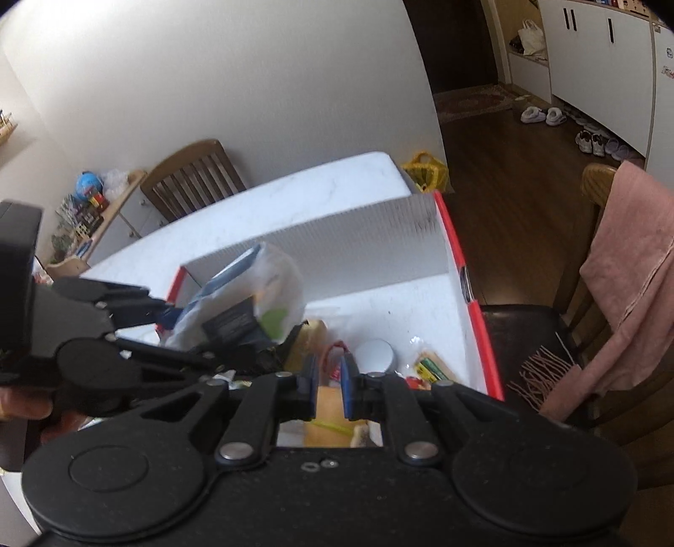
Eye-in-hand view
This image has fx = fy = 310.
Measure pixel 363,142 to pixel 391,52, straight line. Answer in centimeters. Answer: About 40.7 cm.
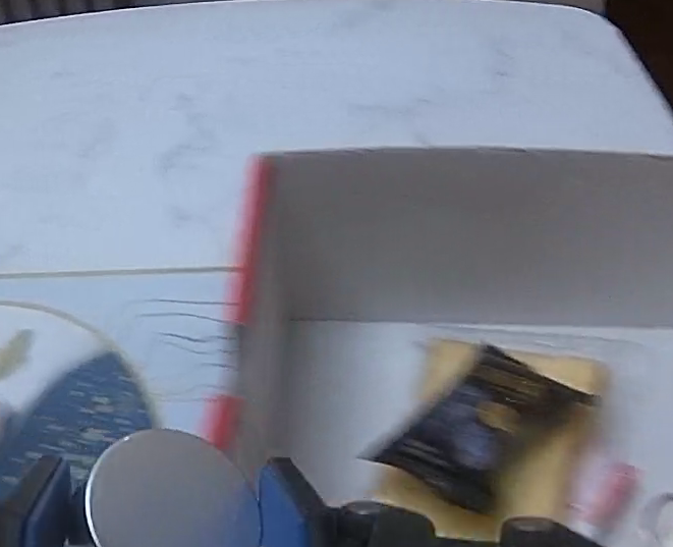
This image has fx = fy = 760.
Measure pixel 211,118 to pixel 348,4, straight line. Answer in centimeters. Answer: About 17.2 cm.
